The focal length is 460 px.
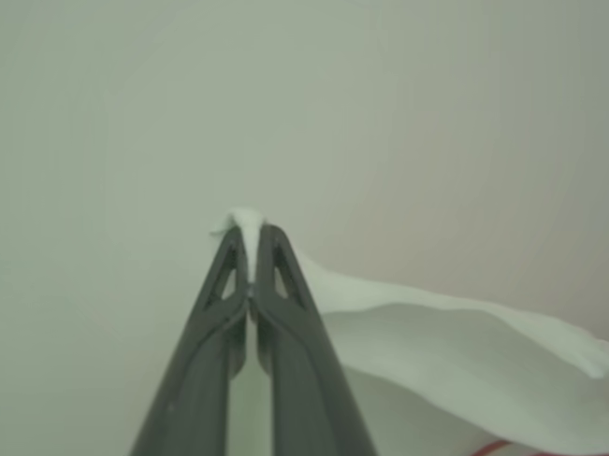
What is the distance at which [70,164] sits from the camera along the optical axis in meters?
0.254

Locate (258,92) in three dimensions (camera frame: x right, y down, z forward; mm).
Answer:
(-29, -87, 287)

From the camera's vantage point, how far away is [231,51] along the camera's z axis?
28.0 centimetres

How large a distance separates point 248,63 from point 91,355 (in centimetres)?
19.8

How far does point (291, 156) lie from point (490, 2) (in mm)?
179

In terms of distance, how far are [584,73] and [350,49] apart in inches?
7.22

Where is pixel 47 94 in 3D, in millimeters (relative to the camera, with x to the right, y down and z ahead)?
(-152, -79, 249)

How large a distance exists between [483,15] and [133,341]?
0.314 metres

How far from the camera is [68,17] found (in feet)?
0.818

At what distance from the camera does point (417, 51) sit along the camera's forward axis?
0.317 meters

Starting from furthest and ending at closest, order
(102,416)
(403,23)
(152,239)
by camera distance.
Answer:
(403,23) → (152,239) → (102,416)

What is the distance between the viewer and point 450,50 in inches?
12.74

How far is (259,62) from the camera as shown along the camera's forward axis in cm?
28.6

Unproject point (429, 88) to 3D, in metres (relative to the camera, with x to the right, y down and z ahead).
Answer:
(0.085, -0.096, 0.322)

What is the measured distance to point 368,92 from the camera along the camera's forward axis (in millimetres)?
310

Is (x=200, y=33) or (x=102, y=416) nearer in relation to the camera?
(x=102, y=416)

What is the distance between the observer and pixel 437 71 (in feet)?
1.059

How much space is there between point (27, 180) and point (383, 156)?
22.7cm

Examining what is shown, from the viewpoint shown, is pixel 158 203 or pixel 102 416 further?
pixel 158 203

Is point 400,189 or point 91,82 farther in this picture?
point 400,189

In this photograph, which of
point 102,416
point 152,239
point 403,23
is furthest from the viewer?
point 403,23

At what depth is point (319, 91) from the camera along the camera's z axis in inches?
11.80

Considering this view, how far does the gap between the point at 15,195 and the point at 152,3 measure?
14.2cm
